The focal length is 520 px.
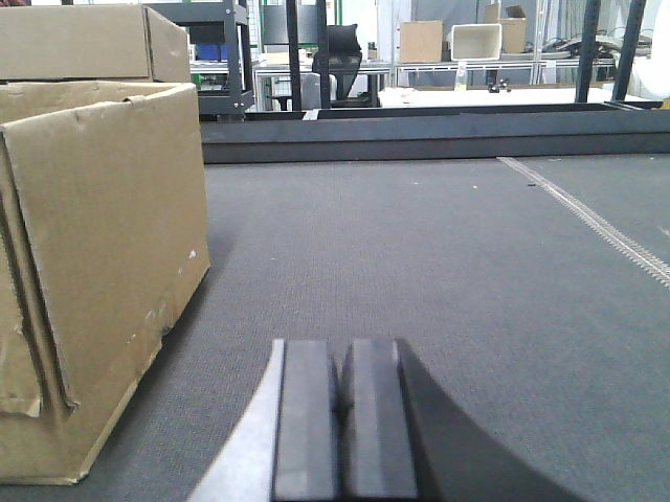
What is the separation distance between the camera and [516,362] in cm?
37.1

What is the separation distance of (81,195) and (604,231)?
0.555m

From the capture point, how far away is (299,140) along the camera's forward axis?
0.973 m

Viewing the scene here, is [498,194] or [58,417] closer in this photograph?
[58,417]

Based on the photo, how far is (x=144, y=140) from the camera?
14.11 inches

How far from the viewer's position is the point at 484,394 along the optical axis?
339mm

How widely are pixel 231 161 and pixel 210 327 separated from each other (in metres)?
0.610

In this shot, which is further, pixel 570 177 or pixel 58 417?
pixel 570 177

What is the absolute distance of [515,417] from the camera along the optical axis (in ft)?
1.043

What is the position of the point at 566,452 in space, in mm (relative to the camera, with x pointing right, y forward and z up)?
(130, 290, -122)

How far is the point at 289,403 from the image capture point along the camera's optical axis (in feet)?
0.291

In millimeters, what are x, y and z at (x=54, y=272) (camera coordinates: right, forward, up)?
(-133, 249, -18)

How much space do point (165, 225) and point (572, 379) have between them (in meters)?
0.313

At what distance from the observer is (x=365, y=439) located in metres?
0.080

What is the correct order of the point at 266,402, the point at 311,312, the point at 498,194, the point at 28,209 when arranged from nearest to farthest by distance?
the point at 266,402, the point at 28,209, the point at 311,312, the point at 498,194

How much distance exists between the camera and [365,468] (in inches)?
2.96

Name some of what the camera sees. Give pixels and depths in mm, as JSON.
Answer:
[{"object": "carton", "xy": [95, 263], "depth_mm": 290}]
